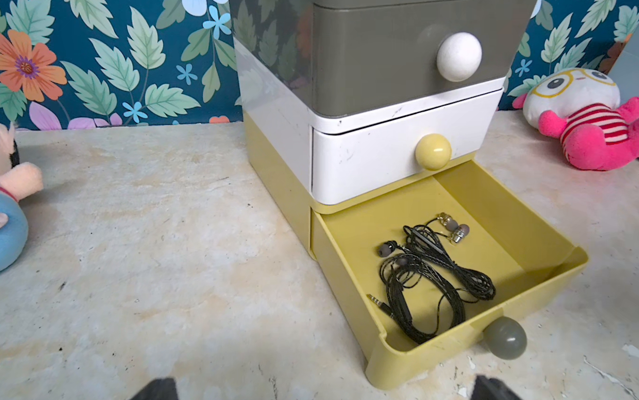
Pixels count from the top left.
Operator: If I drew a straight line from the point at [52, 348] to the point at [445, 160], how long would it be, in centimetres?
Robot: around 34.0 centimetres
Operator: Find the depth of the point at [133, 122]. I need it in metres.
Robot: around 0.520 metres
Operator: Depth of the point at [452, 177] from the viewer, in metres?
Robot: around 0.372 metres
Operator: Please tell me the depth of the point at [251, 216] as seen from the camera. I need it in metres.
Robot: around 0.356 metres
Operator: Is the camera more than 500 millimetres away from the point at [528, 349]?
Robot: no
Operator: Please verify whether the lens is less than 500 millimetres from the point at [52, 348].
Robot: yes
